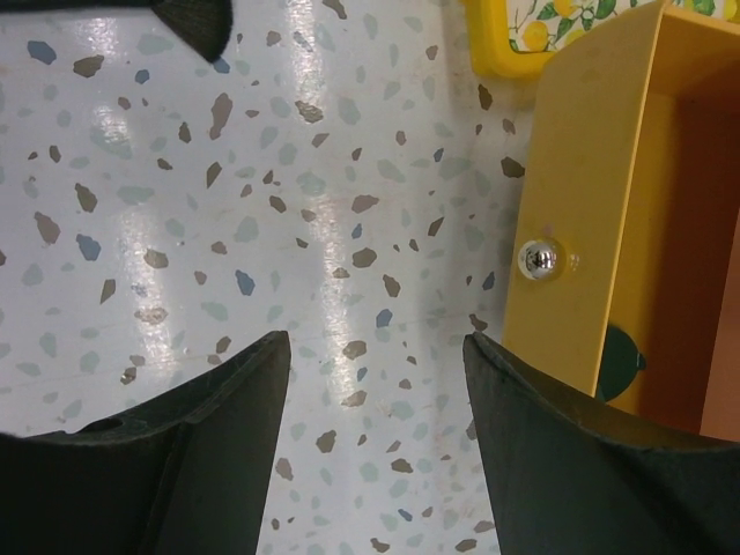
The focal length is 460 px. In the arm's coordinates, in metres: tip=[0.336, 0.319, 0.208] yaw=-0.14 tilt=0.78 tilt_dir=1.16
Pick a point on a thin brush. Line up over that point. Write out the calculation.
Thin brush: pixel (201, 22)
Going straight down, the gripper lands at: (310, 274)
Gap right in the image: about -0.068 m
Gap up in the image: about 0.165 m
Image right, in the arm's axes = (cos(yaw), sin(yaw)) = (cos(-0.14), sin(-0.14)) = (0.990, -0.140)
Image up, in the arm's axes = (-sin(yaw), cos(yaw)) = (0.140, 0.990)
Move = gap right * image right + gap up * image up = -0.068 * (0.990, -0.140) + 0.165 * (0.140, 0.990) = (-0.044, 0.173) m
New position = tip + move = (0.336, 0.319) + (-0.044, 0.173) = (0.292, 0.492) m
Distance to move = sqrt((-0.044)^2 + 0.173^2) = 0.179 m
Already lined up (within 0.02 m)? 0.179 >= 0.02, so no
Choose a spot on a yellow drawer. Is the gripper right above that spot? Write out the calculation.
Yellow drawer: pixel (661, 278)
Going straight down, the gripper lands at: (310, 274)
Gap right in the image: about 0.210 m
Gap up in the image: about 0.005 m
Image right, in the arm's axes = (cos(yaw), sin(yaw)) = (cos(-0.14), sin(-0.14)) = (0.990, -0.140)
Image up, in the arm's axes = (-sin(yaw), cos(yaw)) = (0.140, 0.990)
Move = gap right * image right + gap up * image up = 0.210 * (0.990, -0.140) + 0.005 * (0.140, 0.990) = (0.209, -0.024) m
New position = tip + move = (0.336, 0.319) + (0.209, -0.024) = (0.545, 0.295) m
Distance to move = sqrt(0.209^2 + (-0.024)^2) = 0.210 m
Lined up (within 0.02 m)? 0.210 >= 0.02, so no
